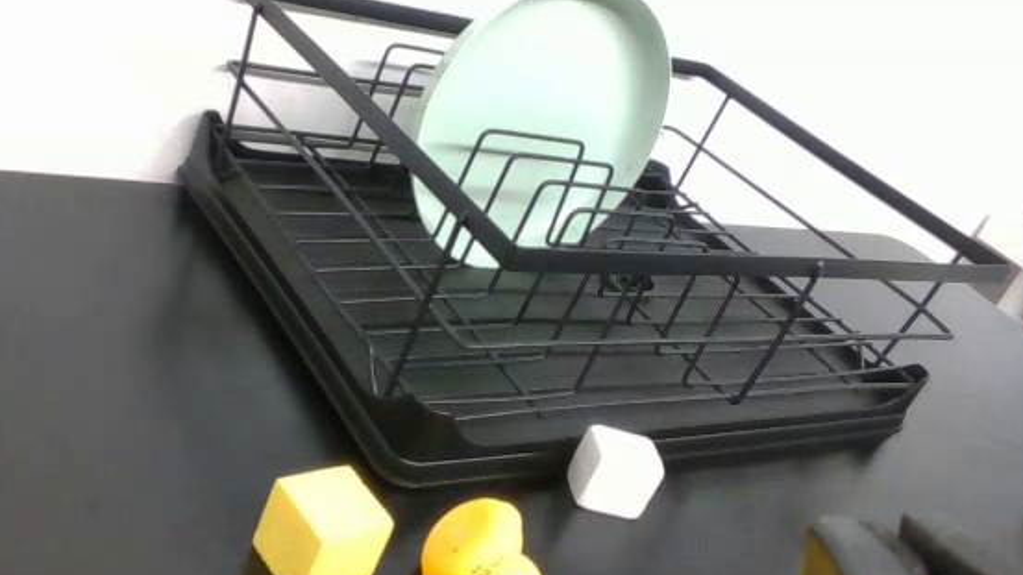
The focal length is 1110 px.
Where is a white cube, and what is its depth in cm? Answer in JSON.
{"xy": [616, 468], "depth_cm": 54.7}
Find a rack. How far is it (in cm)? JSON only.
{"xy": [683, 357], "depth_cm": 72.7}
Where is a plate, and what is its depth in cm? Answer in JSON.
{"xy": [552, 87], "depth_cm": 74.6}
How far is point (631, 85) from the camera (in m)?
0.77
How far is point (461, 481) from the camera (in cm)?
54.0
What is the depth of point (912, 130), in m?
1.14
